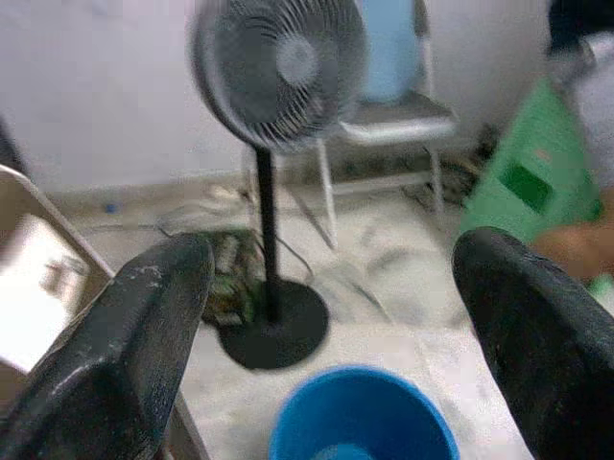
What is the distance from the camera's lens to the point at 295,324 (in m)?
0.98

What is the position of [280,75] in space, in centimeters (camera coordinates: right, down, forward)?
(-3.8, -21.1, 52.4)

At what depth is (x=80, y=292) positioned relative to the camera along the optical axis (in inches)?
10.50

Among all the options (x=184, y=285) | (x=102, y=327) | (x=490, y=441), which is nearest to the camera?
(x=102, y=327)

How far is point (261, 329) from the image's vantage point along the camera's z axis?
37.84 inches

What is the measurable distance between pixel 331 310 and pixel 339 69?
0.64 m

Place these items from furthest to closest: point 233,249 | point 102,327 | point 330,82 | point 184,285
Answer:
1. point 233,249
2. point 330,82
3. point 184,285
4. point 102,327

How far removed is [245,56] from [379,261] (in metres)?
0.81

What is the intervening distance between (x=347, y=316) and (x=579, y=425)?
0.98 meters

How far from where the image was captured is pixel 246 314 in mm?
957

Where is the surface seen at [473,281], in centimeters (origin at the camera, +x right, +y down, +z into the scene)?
(3.9, 1.2, 9.1)

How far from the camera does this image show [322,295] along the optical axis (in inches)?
42.14

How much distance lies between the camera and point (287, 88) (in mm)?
547

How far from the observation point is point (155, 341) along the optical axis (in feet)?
0.22

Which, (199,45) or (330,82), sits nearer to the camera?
(199,45)

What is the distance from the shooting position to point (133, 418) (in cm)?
6.3

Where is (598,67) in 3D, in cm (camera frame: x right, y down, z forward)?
(54.0, -30.7, 72.0)

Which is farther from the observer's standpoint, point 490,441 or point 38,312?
point 490,441

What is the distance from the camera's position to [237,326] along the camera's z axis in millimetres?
966

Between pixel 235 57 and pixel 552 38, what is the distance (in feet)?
2.47

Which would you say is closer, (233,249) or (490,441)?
(490,441)

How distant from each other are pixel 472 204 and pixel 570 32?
491 millimetres
